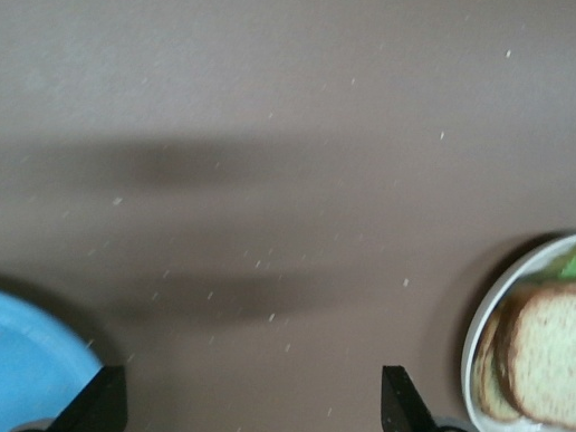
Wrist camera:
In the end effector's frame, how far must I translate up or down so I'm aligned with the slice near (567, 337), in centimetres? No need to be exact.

5 centimeters down

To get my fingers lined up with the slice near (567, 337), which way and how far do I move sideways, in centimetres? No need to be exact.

23 centimeters right

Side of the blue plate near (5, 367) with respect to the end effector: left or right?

left

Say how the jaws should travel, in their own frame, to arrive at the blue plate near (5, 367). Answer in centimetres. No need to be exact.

15 centimeters left, 3 centimeters down, 8 centimeters forward

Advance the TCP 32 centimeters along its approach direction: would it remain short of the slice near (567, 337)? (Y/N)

N

